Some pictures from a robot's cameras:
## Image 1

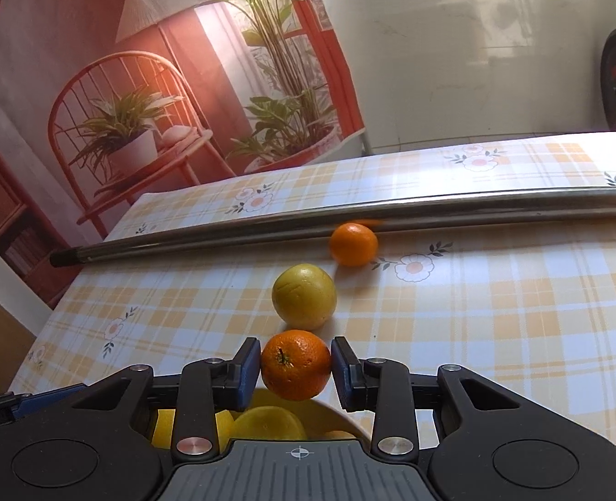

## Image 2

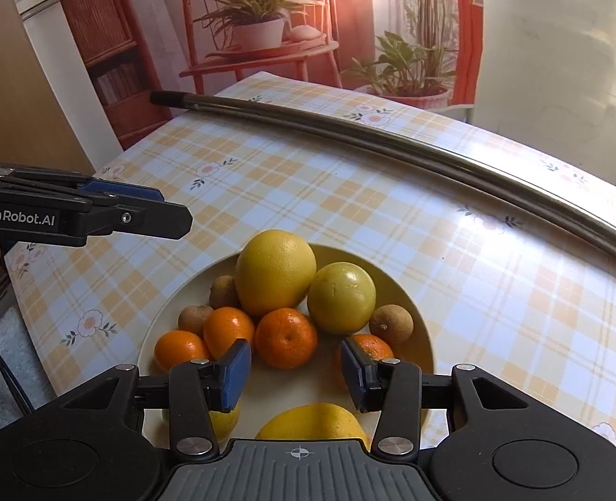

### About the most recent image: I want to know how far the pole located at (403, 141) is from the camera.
about 34.8 cm

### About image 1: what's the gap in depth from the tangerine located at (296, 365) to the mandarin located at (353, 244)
about 13.9 cm

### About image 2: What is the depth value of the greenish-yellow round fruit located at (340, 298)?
about 20.8 cm

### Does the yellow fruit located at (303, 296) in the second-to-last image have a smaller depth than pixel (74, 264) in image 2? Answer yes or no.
yes

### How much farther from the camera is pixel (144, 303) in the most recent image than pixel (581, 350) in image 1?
11.9 cm

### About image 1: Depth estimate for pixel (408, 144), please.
about 134.7 cm

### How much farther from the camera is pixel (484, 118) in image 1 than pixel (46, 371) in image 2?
94.0 cm

